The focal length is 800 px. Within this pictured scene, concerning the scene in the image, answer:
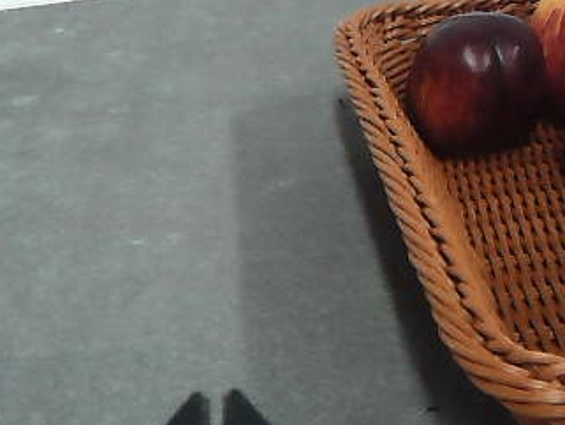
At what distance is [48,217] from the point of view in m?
0.40

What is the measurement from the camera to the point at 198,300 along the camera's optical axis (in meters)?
0.33

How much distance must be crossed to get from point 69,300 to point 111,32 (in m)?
0.35

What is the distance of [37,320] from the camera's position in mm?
330

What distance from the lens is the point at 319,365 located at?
0.971 ft

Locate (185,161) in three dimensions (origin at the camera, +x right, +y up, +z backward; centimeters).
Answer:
(-5.3, 2.8, -43.7)

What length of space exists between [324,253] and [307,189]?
0.182 feet

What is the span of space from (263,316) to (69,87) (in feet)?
0.95

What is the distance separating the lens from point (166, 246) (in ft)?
1.21

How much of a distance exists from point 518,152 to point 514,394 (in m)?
0.21

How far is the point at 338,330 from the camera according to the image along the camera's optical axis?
31.1 centimetres

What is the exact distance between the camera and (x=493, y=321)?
21.7 centimetres

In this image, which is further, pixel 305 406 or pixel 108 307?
pixel 108 307

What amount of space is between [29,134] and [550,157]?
0.974 ft

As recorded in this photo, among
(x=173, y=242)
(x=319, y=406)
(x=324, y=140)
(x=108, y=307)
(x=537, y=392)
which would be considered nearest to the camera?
(x=537, y=392)

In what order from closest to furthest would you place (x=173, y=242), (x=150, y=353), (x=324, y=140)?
(x=150, y=353) < (x=173, y=242) < (x=324, y=140)

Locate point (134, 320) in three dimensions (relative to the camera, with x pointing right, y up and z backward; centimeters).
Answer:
(-6.1, -4.4, -32.5)

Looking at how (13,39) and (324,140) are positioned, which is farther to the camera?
(13,39)

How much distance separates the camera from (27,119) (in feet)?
1.64

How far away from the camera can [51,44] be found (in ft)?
2.03

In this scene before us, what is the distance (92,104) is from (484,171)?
0.26 metres

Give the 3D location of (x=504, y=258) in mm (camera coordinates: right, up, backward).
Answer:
(87, -18, -322)

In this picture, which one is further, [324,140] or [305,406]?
[324,140]
